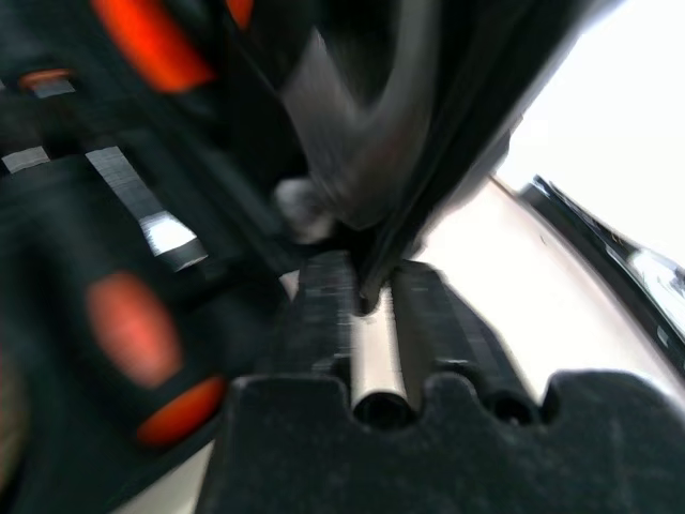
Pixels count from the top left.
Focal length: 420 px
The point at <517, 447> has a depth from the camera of 5.3 cm.
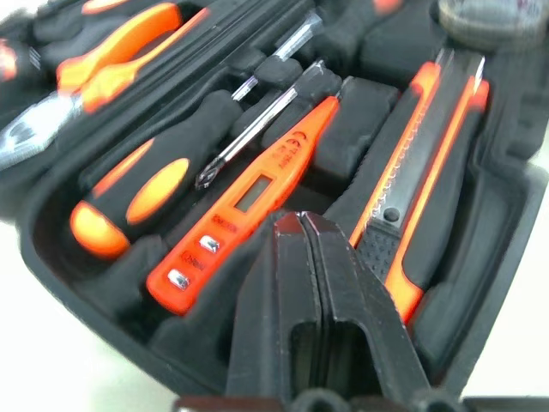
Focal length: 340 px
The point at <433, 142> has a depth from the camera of 11.9 cm.
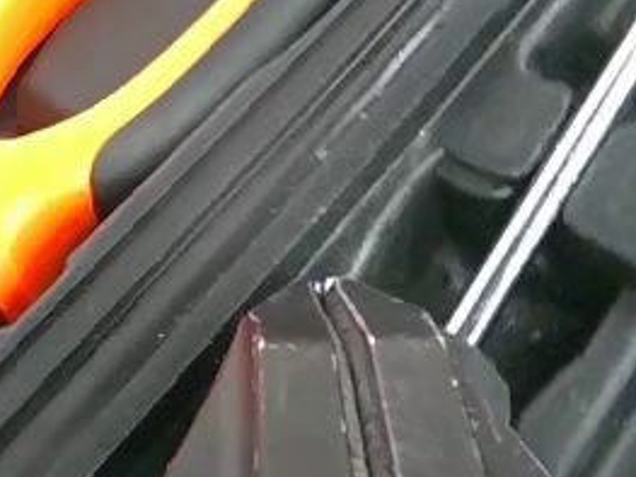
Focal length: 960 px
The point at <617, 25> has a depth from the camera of 13.2 cm.
